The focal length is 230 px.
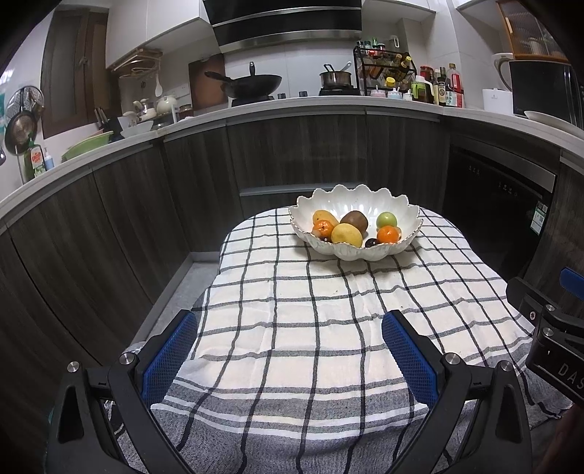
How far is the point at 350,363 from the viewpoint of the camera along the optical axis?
0.24m

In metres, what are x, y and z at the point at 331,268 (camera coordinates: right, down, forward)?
(0.077, 0.038, 0.409)

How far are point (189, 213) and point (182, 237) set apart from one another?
0.16 metres

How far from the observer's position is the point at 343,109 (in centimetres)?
77.0

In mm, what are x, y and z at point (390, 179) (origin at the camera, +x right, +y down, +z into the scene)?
(459, -309, 916)

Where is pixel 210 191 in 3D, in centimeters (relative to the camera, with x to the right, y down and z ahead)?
(-38.8, -27.7, 103.4)

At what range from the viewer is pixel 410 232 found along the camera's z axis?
0.41 m

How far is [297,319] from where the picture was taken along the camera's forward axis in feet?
1.04

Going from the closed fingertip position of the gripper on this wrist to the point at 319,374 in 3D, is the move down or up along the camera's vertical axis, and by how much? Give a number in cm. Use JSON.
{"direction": "down", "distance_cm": 11.6}

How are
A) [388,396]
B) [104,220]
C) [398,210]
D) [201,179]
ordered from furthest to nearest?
[201,179] → [104,220] → [398,210] → [388,396]

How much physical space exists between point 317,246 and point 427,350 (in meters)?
0.33

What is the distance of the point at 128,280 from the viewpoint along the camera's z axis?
0.74m

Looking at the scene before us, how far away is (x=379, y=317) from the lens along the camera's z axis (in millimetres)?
299

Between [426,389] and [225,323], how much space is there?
30.5 centimetres

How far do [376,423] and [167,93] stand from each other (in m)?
1.92

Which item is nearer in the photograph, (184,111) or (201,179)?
(201,179)

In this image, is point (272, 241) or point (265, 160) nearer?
point (272, 241)

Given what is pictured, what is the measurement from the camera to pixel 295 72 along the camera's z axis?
1.11m

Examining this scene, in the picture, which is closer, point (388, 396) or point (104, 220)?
point (388, 396)

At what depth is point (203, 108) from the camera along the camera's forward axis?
124.7 centimetres

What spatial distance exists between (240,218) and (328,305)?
86.3 cm

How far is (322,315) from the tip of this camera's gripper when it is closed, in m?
0.20

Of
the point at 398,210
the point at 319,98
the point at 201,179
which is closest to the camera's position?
the point at 398,210

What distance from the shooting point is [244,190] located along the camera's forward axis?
40.11 inches

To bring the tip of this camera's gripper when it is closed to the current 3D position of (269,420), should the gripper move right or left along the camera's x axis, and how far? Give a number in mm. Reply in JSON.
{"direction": "left", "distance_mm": 21}

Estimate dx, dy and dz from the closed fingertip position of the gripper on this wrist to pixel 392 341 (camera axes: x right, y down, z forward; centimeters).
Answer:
(5.0, 1.1, -3.7)

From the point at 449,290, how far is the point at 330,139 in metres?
0.76
